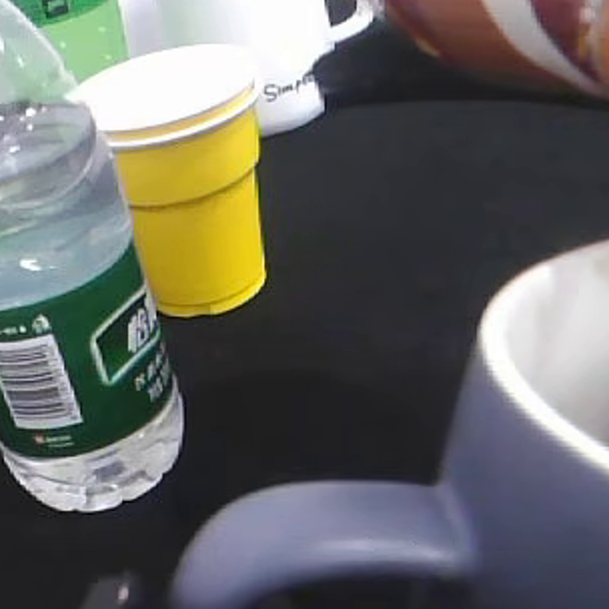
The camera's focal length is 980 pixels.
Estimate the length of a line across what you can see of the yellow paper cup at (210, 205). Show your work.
Actual size ≈ 10.4 cm
Edges: (155, 52), (246, 303)
Size in the image = sqrt((246 - 155)^2 + (303 - 52)^2) = 267 px
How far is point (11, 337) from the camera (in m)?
0.27
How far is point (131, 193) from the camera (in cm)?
34.8
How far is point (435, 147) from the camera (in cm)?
45.0
